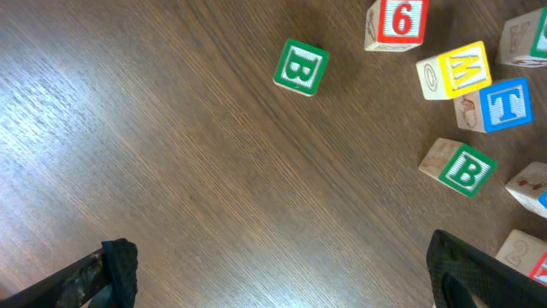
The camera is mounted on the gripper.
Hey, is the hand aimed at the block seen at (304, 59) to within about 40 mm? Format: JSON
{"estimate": false}
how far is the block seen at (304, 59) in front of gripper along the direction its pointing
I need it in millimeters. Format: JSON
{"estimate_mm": 123}
